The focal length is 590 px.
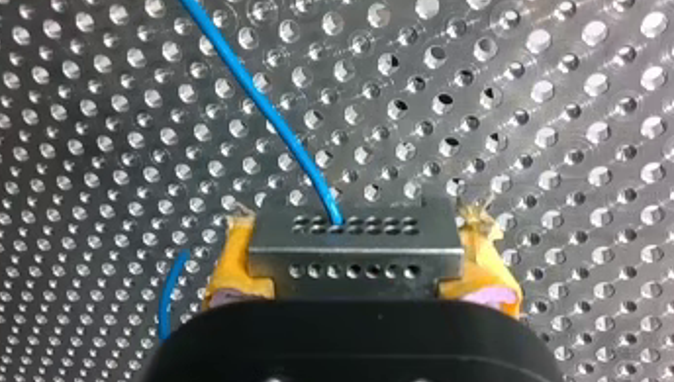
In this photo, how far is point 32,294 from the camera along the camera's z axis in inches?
15.95

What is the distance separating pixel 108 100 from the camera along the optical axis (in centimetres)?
30.2

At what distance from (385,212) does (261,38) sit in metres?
0.158

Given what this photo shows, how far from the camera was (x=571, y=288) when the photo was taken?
279mm

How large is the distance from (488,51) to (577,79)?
0.036 meters

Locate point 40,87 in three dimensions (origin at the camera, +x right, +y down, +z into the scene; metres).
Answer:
(-0.154, -0.054, 0.311)

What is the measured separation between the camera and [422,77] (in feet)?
0.815

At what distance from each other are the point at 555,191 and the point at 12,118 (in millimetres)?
285

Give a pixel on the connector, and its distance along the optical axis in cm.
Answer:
[353,239], 11.8 cm

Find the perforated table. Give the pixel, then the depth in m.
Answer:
[625, 110], 0.230 m

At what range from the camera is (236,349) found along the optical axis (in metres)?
0.081

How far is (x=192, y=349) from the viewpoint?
82 mm

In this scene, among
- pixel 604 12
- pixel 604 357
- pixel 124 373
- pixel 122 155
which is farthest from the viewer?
pixel 124 373

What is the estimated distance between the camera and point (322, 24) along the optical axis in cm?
24.9

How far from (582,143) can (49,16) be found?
0.251 meters

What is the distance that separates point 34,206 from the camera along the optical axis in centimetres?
35.9

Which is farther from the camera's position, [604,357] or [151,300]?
[151,300]

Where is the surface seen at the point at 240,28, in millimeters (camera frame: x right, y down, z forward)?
(-43, -71, 261)

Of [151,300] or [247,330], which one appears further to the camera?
[151,300]
